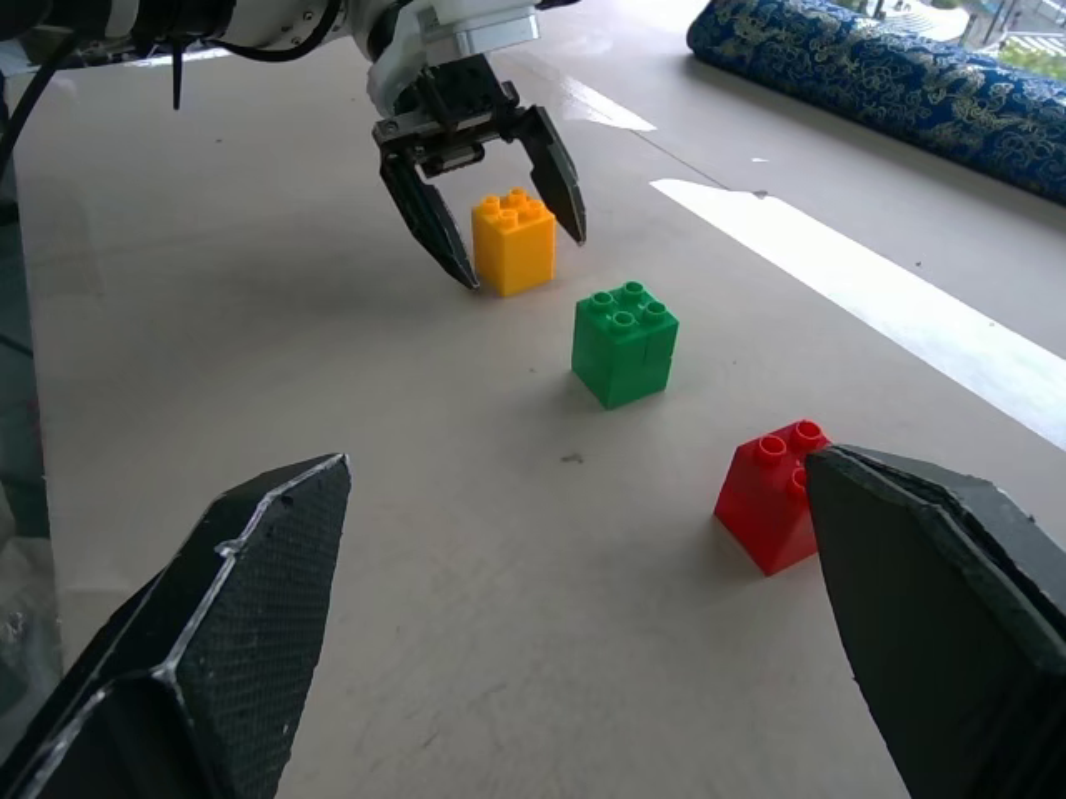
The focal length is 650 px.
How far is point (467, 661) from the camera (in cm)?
19.5
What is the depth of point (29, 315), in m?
0.320
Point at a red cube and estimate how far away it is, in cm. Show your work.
Pixel: (763, 508)
Edge pixels: (760, 569), (778, 430)
Apparent size = √((778 − 760)² + (569 − 430)²) = 140 px
True size ≈ 4.7 cm
Depth = focal length × true size ÷ apparent size = 650 × 4.7 ÷ 140 = 21.8 cm
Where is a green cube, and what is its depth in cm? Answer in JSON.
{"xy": [623, 328], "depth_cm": 24.5}
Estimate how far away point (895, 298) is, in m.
0.324
